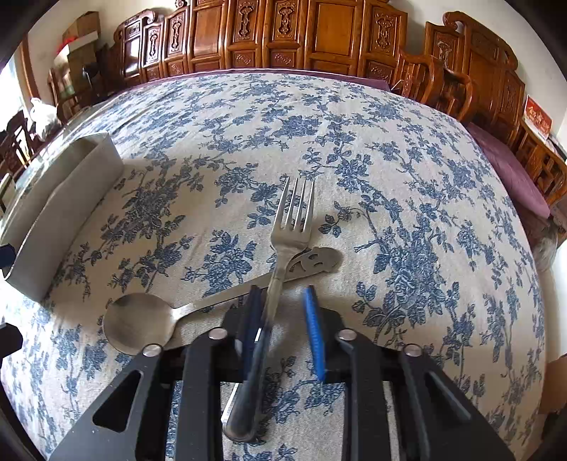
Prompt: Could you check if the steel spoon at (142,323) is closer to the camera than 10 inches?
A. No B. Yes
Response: B

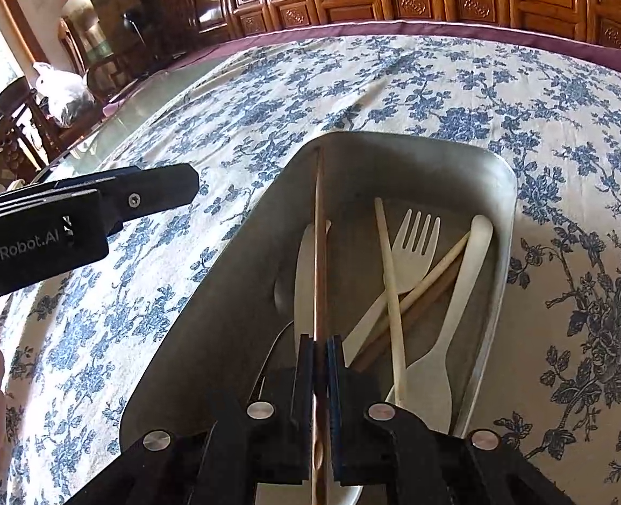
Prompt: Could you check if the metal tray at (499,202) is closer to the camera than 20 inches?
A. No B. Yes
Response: B

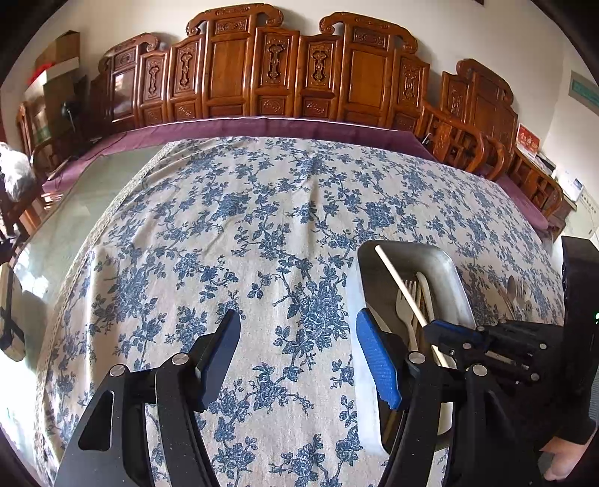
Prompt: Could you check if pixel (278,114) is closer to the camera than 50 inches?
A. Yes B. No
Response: A

